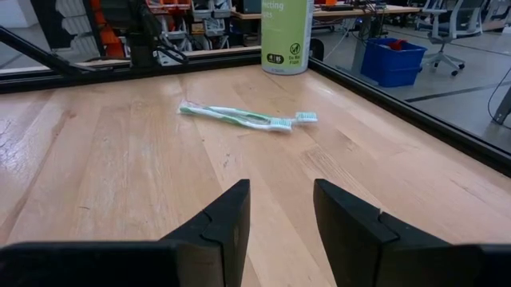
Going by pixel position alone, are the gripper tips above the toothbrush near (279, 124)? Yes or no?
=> No.
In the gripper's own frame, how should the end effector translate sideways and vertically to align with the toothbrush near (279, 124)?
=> 2.2 cm right; 4.8 cm down.
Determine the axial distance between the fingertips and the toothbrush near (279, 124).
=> 26.1 cm.
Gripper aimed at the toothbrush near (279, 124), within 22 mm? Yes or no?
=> No.
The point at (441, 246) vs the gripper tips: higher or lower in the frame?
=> Lower.
